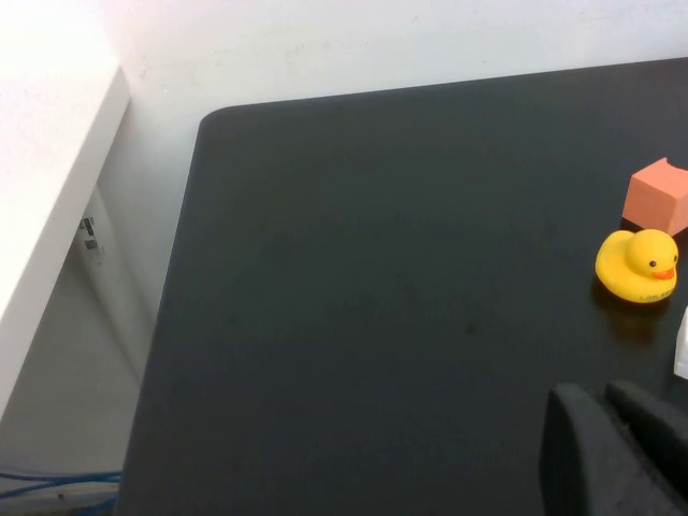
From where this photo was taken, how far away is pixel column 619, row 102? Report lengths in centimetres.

Approximately 60.3 centimetres.

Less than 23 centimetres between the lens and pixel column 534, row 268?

no

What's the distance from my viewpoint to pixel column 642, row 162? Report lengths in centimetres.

It's 52.3 centimetres away.

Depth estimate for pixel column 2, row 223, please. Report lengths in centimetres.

Looks like 46.5 centimetres.

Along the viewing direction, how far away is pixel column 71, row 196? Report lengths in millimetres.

Around 512 millimetres.

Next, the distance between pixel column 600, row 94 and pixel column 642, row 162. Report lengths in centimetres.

About 12.5 centimetres apart.

